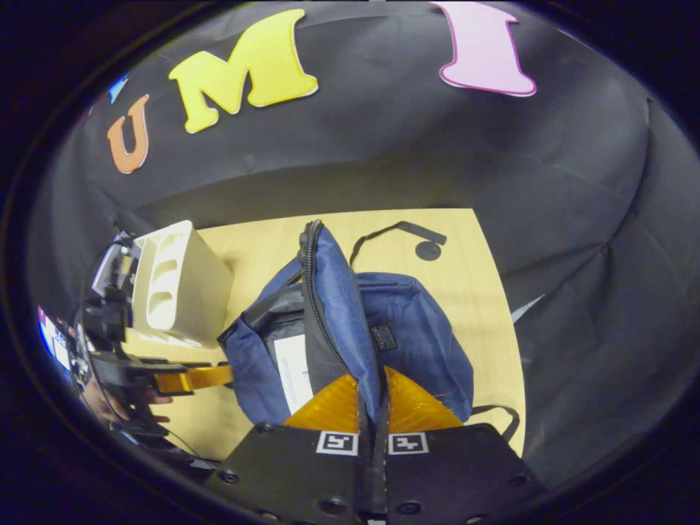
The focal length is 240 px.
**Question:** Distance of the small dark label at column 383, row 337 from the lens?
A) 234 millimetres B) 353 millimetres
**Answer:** B

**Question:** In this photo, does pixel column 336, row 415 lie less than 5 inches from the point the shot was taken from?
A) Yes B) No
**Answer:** A

